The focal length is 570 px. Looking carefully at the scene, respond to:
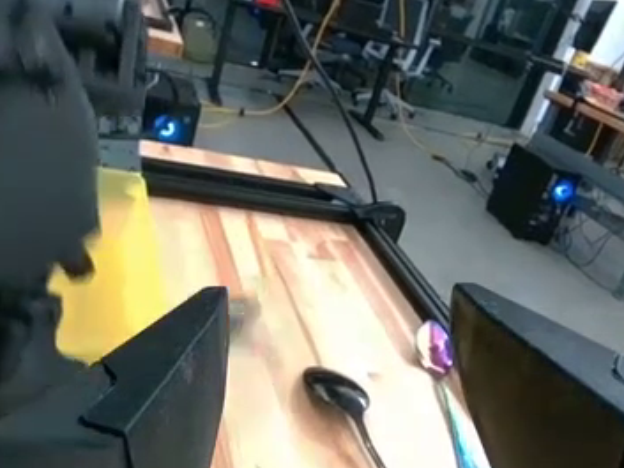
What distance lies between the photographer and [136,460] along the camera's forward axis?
6.2 cm

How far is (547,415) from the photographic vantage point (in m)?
0.081

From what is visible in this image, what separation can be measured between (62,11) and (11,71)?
0.242 ft

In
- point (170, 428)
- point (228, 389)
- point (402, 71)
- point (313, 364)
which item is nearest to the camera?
point (170, 428)

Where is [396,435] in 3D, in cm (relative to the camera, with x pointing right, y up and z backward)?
(6.4, -15.1, -43.9)

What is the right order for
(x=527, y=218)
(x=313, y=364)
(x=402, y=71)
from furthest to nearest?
(x=402, y=71), (x=527, y=218), (x=313, y=364)

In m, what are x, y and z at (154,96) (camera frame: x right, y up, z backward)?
(-0.609, 0.534, -2.206)

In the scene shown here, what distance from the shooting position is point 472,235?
349.1 cm

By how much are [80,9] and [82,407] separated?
0.656 feet

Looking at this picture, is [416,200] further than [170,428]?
Yes

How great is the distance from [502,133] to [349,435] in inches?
218.15

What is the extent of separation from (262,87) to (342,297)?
14.864ft

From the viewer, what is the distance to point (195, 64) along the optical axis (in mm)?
4671

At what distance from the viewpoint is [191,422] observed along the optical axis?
0.082 meters

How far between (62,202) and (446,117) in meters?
5.610

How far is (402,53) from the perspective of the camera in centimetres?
502.3

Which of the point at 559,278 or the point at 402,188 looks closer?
the point at 559,278

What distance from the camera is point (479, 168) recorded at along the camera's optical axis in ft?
15.827

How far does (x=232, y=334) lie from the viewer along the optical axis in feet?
1.601

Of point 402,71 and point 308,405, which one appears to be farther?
point 402,71

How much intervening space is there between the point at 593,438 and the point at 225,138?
3521 mm

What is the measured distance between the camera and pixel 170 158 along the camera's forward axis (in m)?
0.774

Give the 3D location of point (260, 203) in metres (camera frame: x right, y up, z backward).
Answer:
(-0.065, 0.038, -0.728)
